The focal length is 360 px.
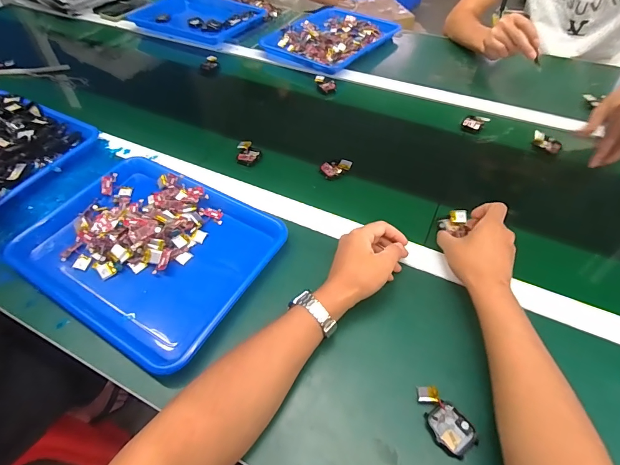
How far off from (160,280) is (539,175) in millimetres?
1049

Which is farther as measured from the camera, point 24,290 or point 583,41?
point 583,41

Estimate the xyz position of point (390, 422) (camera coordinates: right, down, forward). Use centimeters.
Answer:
(8.4, 19.9, 38.6)

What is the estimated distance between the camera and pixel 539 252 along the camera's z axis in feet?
3.645

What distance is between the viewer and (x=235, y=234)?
533 mm

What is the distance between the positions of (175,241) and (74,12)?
0.973m

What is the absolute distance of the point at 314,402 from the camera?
0.396 meters

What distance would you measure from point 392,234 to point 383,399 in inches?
7.70

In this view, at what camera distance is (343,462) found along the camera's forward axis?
1.190 feet

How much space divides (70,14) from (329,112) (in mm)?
847

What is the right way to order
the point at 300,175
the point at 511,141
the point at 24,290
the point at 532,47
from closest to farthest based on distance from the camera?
the point at 24,290
the point at 300,175
the point at 532,47
the point at 511,141

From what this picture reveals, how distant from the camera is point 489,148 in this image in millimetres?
1113

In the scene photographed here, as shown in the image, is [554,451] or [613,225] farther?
[613,225]

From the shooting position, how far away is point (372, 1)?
2.237 metres

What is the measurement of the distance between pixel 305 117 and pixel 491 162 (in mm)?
643

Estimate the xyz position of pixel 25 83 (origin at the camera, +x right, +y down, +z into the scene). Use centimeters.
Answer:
(-76.9, -40.2, 96.5)

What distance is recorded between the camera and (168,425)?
1.054ft

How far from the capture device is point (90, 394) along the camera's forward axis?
2.271 ft

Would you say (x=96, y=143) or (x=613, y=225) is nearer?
(x=96, y=143)

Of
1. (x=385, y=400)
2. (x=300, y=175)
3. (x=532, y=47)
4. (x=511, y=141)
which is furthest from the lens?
(x=511, y=141)

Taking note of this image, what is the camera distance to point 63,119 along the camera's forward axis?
0.681 metres

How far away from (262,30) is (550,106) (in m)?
0.803

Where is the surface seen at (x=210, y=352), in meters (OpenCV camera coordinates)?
(-0.118, 0.142, 0.431)
